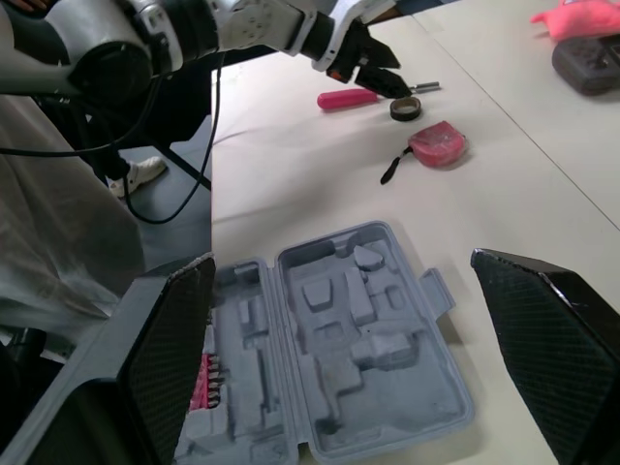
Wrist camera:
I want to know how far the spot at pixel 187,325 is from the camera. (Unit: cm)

7.8

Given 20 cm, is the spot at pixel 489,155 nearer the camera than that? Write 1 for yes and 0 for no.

0

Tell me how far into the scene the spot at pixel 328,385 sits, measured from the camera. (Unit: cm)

30.1

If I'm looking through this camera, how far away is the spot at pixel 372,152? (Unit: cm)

48.6

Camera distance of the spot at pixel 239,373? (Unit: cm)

32.1

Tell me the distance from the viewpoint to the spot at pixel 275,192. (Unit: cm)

47.7

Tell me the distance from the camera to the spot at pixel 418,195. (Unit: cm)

42.5

